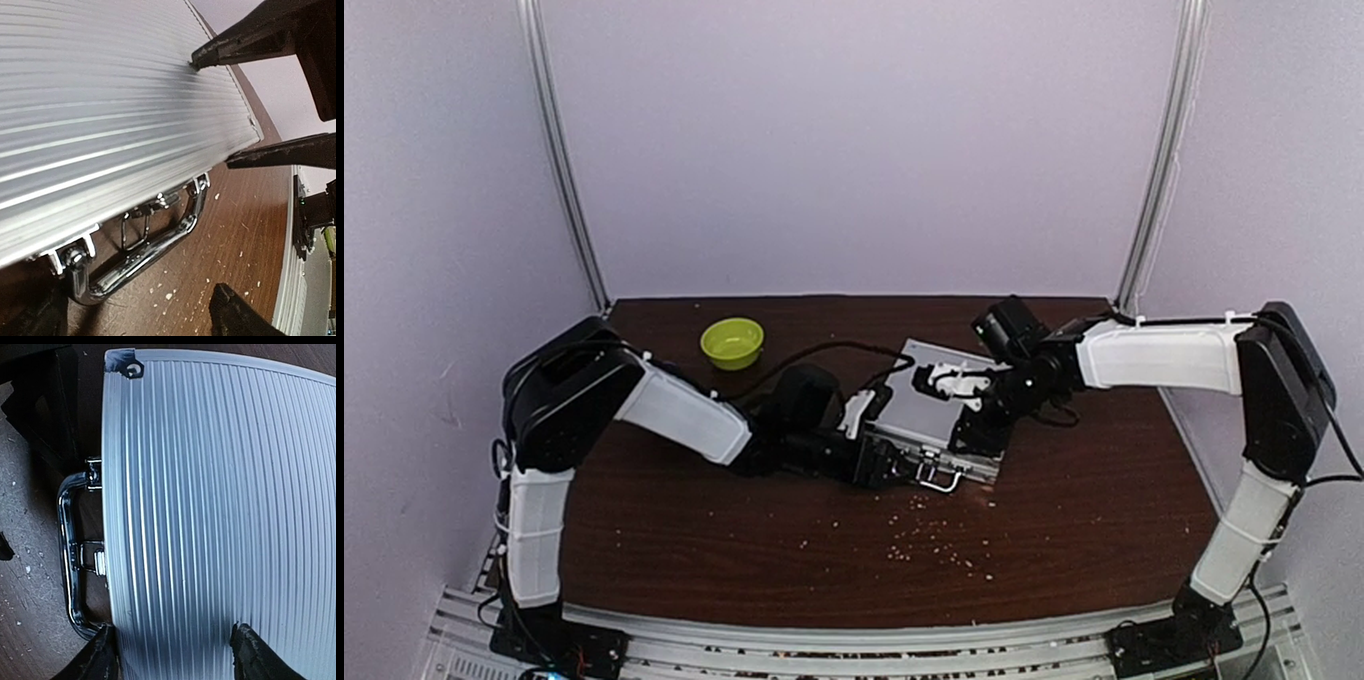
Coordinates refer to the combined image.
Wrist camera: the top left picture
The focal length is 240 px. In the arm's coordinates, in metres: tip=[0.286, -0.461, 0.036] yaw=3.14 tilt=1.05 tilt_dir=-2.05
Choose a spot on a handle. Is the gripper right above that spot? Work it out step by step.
Handle: pixel (145, 245)
Where the gripper would land: (115, 294)
Offset right in the picture ~ 0.020 m
Offset up in the picture ~ 0.028 m
Picture right, in the arm's axes = (cos(yaw), sin(yaw)) = (cos(3.14), sin(3.14)) = (-1.000, 0.002)
Picture up, in the arm's axes = (-sin(yaw), cos(yaw)) = (-0.002, -1.000)
Move = offset right * picture right + offset up * picture up = 0.020 * (-1.000, 0.002) + 0.028 * (-0.002, -1.000) = (-0.020, -0.028) m
Goal = tip + move = (0.286, -0.461) + (-0.020, -0.028) = (0.266, -0.489) m
Length of the move = sqrt((-0.020)**2 + (-0.028)**2) = 0.034 m
Lined up (within 0.02 m)? 0.034 >= 0.02, so no
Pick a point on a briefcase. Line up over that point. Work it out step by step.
Briefcase: pixel (68, 105)
Where the gripper would land: (115, 294)
Offset right in the picture ~ -0.054 m
Offset up in the picture ~ 0.047 m
Picture right, in the arm's axes = (cos(yaw), sin(yaw)) = (cos(3.14), sin(3.14)) = (-1.000, 0.002)
Picture up, in the arm's axes = (-sin(yaw), cos(yaw)) = (-0.002, -1.000)
Move = offset right * picture right + offset up * picture up = -0.054 * (-1.000, 0.002) + 0.047 * (-0.002, -1.000) = (0.054, -0.047) m
Goal = tip + move = (0.286, -0.461) + (0.054, -0.047) = (0.340, -0.508) m
Length of the move = sqrt(0.054**2 + (-0.047)**2) = 0.072 m
Already lined up (within 0.02 m)? 0.072 >= 0.02, so no
